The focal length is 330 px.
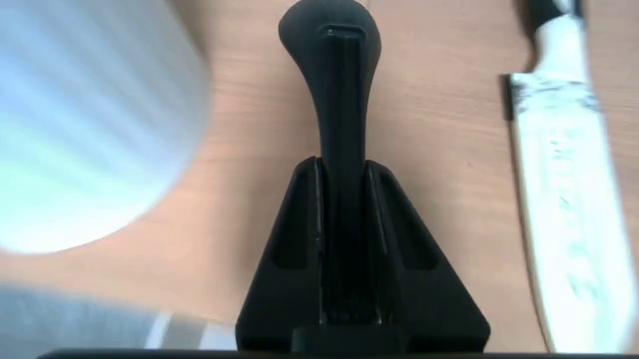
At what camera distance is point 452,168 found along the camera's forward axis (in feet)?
0.60

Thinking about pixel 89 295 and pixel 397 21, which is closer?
pixel 89 295

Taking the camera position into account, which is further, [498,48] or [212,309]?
[498,48]

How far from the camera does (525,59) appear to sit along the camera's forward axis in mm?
214

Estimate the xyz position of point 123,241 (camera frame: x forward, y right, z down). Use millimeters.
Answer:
(174, -105, 35)

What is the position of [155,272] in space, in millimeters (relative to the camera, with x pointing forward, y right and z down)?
(168, -85, 50)

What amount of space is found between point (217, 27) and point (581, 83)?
0.24 metres

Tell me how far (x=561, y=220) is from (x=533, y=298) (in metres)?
0.04

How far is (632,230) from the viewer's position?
0.509 ft

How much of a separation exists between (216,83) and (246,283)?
0.423ft

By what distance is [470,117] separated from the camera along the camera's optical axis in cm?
19.8

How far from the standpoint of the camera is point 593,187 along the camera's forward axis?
162mm

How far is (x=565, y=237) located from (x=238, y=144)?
0.589 ft

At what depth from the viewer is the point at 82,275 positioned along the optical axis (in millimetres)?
171

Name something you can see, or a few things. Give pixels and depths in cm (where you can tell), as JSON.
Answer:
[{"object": "knife", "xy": [559, 199], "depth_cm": 16.2}, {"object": "block", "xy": [90, 119]}]

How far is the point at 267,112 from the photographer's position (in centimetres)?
20.3

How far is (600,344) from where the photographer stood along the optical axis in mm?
138
